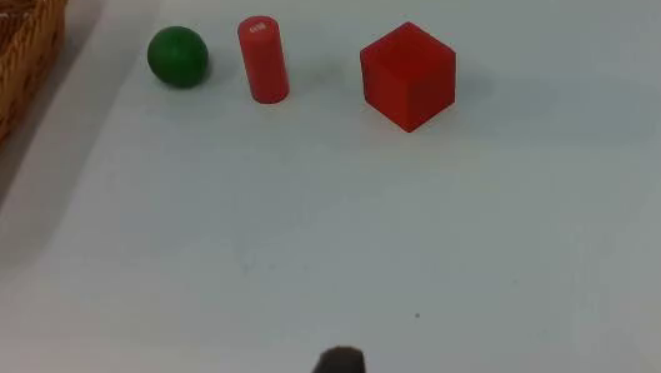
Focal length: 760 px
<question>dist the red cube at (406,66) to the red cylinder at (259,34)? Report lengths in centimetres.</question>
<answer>About 10.7 centimetres apart.</answer>
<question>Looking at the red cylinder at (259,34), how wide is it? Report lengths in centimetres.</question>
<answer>Roughly 2.8 centimetres.</answer>
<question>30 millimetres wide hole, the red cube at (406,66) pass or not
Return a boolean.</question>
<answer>false</answer>
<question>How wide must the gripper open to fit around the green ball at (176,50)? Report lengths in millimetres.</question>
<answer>Approximately 43 millimetres.</answer>
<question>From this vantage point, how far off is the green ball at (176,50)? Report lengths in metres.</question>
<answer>I'd say 0.561 metres.</answer>
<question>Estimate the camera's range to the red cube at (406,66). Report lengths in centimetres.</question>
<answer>Its depth is about 52.4 centimetres.</answer>
